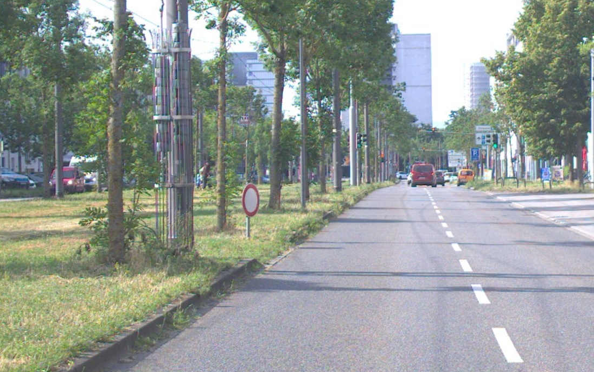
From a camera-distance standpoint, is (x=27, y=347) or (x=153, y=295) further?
(x=153, y=295)

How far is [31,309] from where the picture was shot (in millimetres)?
15823

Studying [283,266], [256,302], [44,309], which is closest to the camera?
[44,309]

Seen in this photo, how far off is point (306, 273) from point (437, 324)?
7203mm

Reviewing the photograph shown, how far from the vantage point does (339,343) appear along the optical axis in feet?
49.8

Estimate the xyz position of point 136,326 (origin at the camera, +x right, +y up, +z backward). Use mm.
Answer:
(-1279, -1110, -14906)

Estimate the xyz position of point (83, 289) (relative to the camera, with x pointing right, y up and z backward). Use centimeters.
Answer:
(-211, -101, -1849)

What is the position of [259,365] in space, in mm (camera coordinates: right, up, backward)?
(-278, -1305, -13659)

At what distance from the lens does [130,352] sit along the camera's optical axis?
1404cm

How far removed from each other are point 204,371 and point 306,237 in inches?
779

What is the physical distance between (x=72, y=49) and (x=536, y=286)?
5244cm

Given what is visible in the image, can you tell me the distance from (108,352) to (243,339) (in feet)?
8.04

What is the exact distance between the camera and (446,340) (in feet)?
50.7

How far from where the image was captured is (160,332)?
15.3 meters

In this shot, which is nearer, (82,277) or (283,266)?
(82,277)

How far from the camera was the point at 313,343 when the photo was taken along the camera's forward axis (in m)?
15.1

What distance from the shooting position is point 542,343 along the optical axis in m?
15.2

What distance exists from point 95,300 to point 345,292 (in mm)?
4161

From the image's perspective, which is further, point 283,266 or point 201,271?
point 283,266

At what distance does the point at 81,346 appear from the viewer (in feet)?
42.1

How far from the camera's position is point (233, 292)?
20.1 metres

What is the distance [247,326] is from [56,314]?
6.31 feet

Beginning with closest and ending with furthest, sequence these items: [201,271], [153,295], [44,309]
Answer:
[44,309]
[153,295]
[201,271]
